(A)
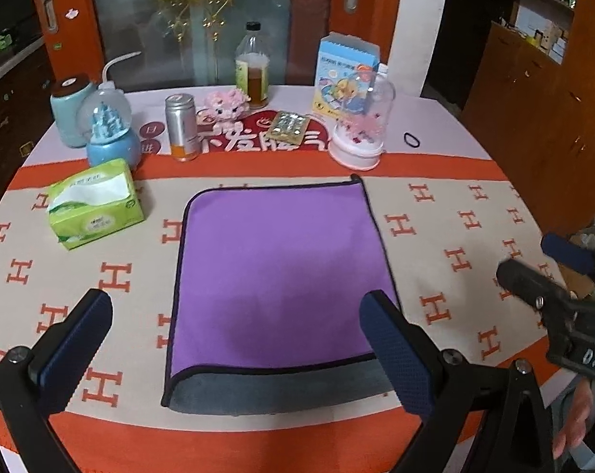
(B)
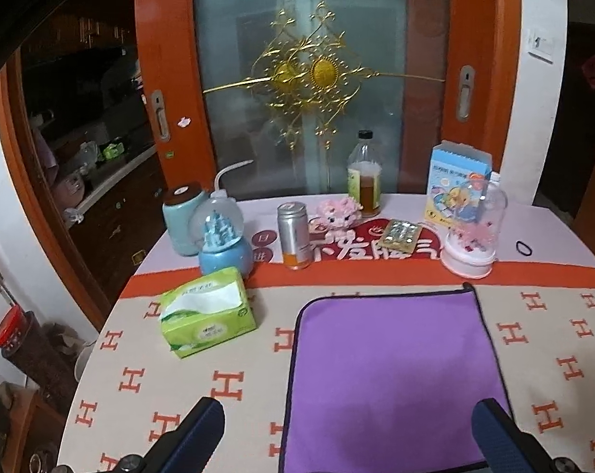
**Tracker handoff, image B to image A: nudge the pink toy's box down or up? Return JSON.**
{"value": "up"}

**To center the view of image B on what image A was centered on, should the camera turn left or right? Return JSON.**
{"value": "right"}

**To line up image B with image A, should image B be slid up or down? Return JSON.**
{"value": "up"}

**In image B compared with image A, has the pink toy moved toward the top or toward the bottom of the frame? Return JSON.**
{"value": "toward the bottom"}

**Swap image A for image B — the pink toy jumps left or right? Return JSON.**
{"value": "right"}

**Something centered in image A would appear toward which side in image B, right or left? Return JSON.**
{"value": "right"}

